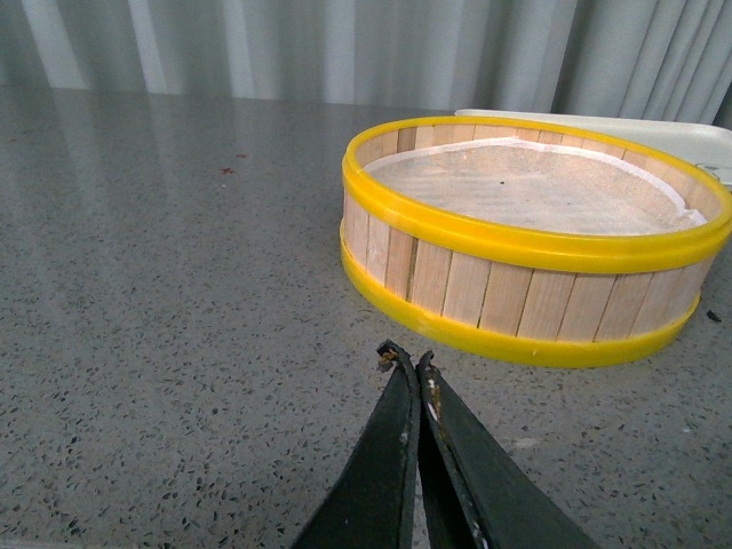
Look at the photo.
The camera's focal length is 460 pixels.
[request] The spot at pixel (514, 378) or the spot at pixel (389, 389): which one is nearer the camera?
[reply] the spot at pixel (389, 389)
[request] Q: distance between the spot at pixel (140, 532) and the spot at pixel (477, 71)? Measure in millimetres.
[reply] approx. 729 mm
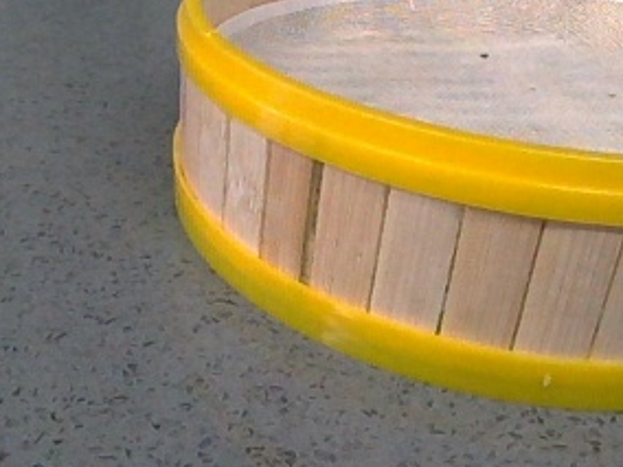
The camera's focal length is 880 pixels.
[request] The spot at pixel (610, 204) or the spot at pixel (185, 246): which one is nearer the camera?
[reply] the spot at pixel (610, 204)
[request] Q: distance between the spot at pixel (185, 246) and the spot at pixel (468, 255)? Measure in millimetres.
[reply] approx. 97 mm
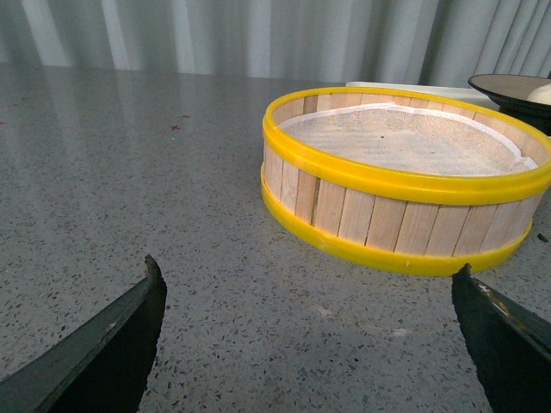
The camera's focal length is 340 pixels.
[request] The spot at pixel (368, 99) or the spot at pixel (539, 312): which one is nearer the camera?
[reply] the spot at pixel (539, 312)
[request] Q: distance between the spot at pixel (307, 204) and the spot at pixel (309, 60)? Measure in millimetres.
[reply] approx. 595 mm
